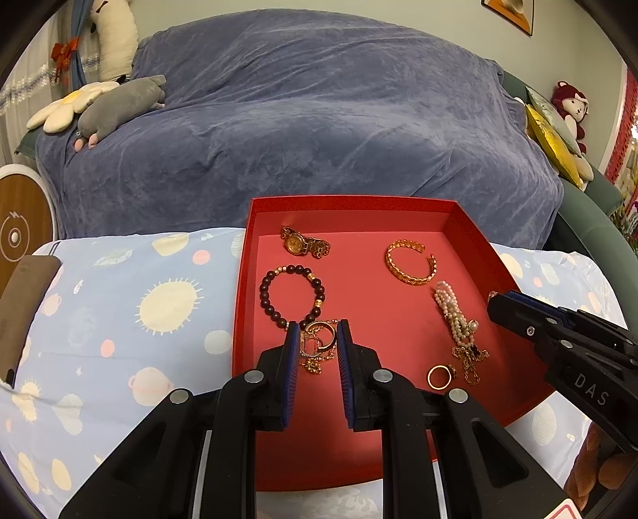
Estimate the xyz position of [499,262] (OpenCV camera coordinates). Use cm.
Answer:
(17.7, -0.6, 19.7)

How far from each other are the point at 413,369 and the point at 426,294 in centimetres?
8.0

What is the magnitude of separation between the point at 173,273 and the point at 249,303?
102 millimetres

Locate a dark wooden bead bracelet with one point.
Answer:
(293, 296)

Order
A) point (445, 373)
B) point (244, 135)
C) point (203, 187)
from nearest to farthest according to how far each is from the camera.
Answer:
point (445, 373)
point (244, 135)
point (203, 187)

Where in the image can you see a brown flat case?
(20, 304)

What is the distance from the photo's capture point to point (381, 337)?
0.195 m

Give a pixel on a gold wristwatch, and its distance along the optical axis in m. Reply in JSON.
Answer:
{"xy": [303, 244], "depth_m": 0.242}

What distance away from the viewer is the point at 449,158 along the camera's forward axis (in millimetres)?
619

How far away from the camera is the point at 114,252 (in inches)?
8.89

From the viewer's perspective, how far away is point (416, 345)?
0.626ft

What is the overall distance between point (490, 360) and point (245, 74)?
1121mm

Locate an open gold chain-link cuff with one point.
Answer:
(411, 268)

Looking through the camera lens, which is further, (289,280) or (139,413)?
(289,280)

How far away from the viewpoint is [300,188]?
640 mm

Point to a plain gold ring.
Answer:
(439, 375)

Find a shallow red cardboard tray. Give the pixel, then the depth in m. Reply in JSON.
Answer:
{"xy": [471, 240], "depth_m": 0.241}

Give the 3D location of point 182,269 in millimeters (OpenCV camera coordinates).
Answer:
(-140, 1, 224)

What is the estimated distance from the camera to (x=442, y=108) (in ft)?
2.583

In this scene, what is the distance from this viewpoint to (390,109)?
0.737 m

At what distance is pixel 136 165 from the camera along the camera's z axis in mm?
539

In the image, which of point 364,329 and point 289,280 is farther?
point 289,280

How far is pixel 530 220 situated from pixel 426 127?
55.6 centimetres
